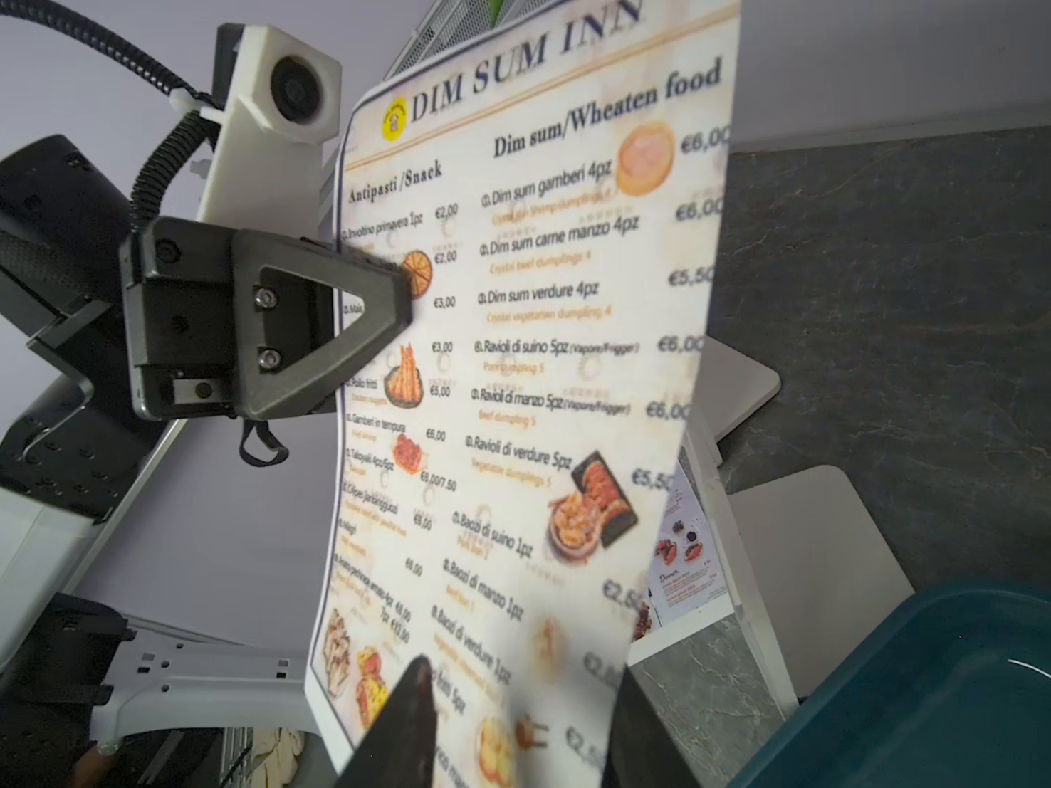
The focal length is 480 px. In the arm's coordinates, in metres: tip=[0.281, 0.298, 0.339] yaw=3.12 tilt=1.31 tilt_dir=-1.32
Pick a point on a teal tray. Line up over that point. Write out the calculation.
Teal tray: pixel (995, 727)
Where the gripper would land: (538, 695)
Error right in the picture ≈ 0.049 m
Error up in the picture ≈ 0.033 m (measured in the arm's xy plane; from this camera angle, the point appears below the landing spot)
Picture right, in the arm's axes = (cos(yaw), sin(yaw)) = (cos(3.12), sin(3.12)) = (-1.000, 0.022)
Picture up, in the arm's axes = (-sin(yaw), cos(yaw)) = (-0.022, -1.000)
Move = error right × picture right + error up × picture up = 0.049 × (-1.000, 0.022) + 0.033 × (-0.022, -1.000) = (-0.050, -0.032) m
New position = tip + move = (0.281, 0.298) + (-0.050, -0.032) = (0.231, 0.266) m
Length of the move = √((-0.050)² + (-0.032)²) = 0.059 m
Lined up already (within 0.02 m)? 0.059 ≥ 0.02, so no
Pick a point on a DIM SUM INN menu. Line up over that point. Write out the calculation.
DIM SUM INN menu: pixel (534, 164)
Where the gripper would land: (538, 695)
Error right in the picture ≈ 0.044 m
Error up in the picture ≈ 0.087 m
Picture right, in the arm's axes = (cos(yaw), sin(yaw)) = (cos(3.12), sin(3.12)) = (-1.000, 0.022)
Picture up, in the arm's axes = (-sin(yaw), cos(yaw)) = (-0.022, -1.000)
Move = error right × picture right + error up × picture up = 0.044 × (-1.000, 0.022) + 0.087 × (-0.022, -1.000) = (-0.046, -0.086) m
New position = tip + move = (0.281, 0.298) + (-0.046, -0.086) = (0.235, 0.212) m
Length of the move = √((-0.046)² + (-0.086)²) = 0.098 m
Lined up already (within 0.02 m)? 0.098 ≥ 0.02, so no
